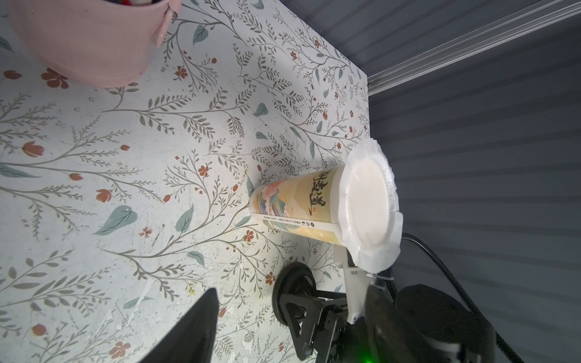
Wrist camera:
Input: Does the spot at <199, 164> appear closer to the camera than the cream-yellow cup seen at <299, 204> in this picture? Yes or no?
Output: No.
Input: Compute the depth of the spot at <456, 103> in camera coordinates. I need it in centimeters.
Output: 49.4 cm.
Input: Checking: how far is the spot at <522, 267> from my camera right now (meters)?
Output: 0.409 m.
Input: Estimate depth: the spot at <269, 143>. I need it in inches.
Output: 13.0 in.
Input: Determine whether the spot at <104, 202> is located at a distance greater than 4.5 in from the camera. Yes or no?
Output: Yes.
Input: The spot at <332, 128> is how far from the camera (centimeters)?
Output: 45.7 cm.
